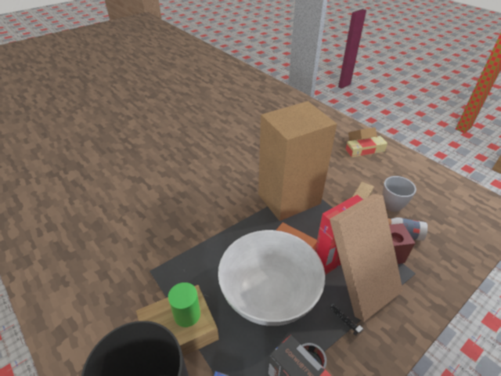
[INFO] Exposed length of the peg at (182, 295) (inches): 2.5 inches
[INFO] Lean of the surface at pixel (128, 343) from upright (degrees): 0 degrees
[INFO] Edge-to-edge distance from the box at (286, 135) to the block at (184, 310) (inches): 10.2 inches
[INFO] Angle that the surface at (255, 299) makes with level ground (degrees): 2 degrees
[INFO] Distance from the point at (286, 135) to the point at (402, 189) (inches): 14.7 inches
